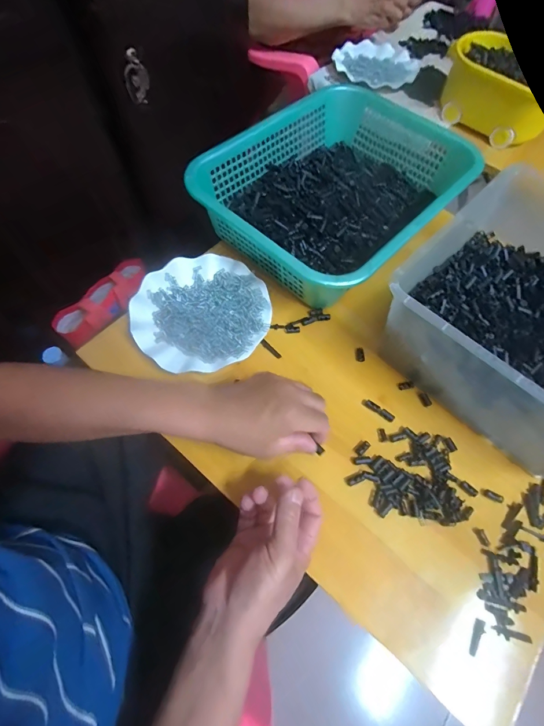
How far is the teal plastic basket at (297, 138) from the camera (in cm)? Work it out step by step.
Opposite edges: (242, 254), (402, 107)
Real size ≈ 33.4 cm
Size in pixels = √((402 − 242)² + (254 − 107)²) = 217 px
Focal length ≈ 350 px
Depth = focal length × real size ÷ size in pixels = 350 × 33.4 ÷ 217 = 53.9 cm
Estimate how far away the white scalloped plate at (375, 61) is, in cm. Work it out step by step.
Opposite edges: (331, 59), (420, 69)
Real size ≈ 20.3 cm
Size in pixels = √((420 − 331)² + (69 − 59)²) = 90 px
Depth = focal length × real size ÷ size in pixels = 350 × 20.3 ÷ 90 = 78.9 cm
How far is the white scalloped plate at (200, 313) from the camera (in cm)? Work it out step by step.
Opposite edges: (128, 313), (272, 313)
Real size ≈ 19.5 cm
Size in pixels = 272 − 128 = 144 px
Depth = focal length × real size ÷ size in pixels = 350 × 19.5 ÷ 144 = 47.4 cm
